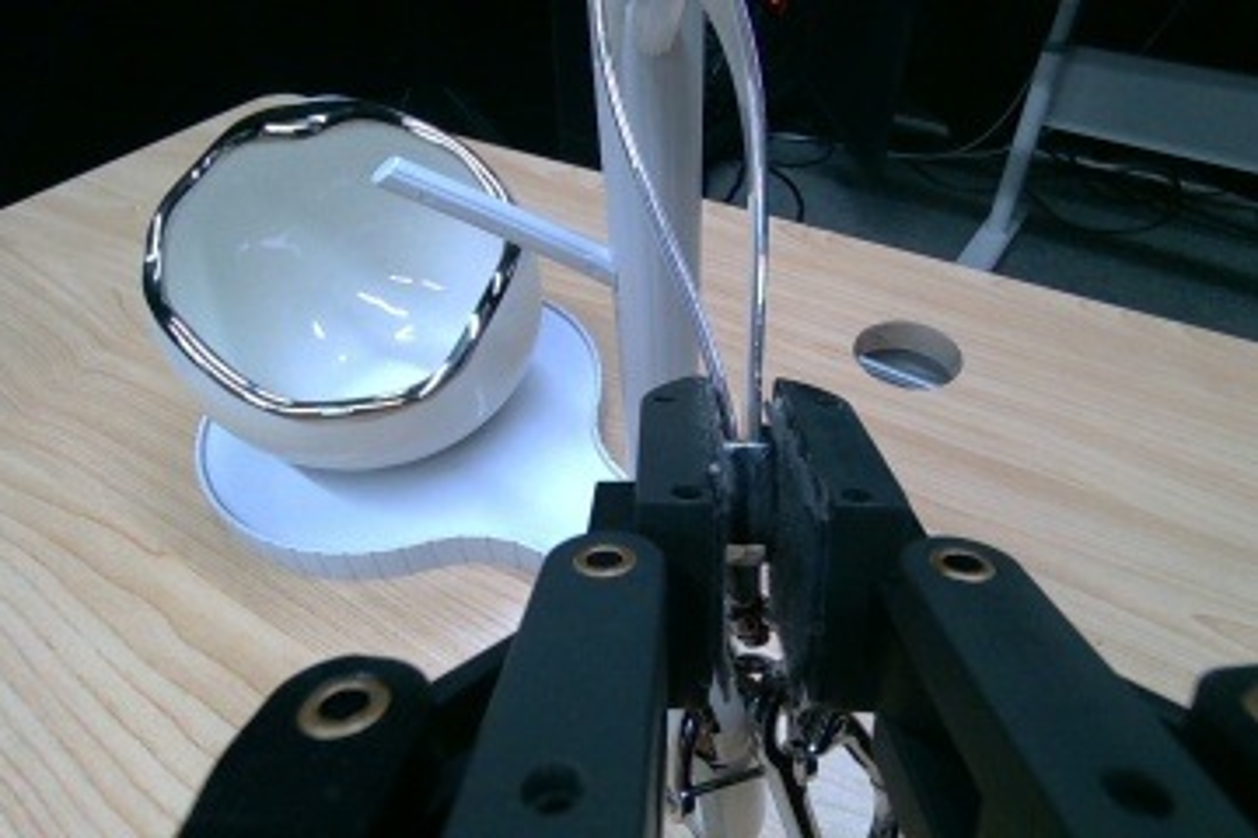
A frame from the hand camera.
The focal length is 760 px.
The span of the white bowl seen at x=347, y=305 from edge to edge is 13cm.
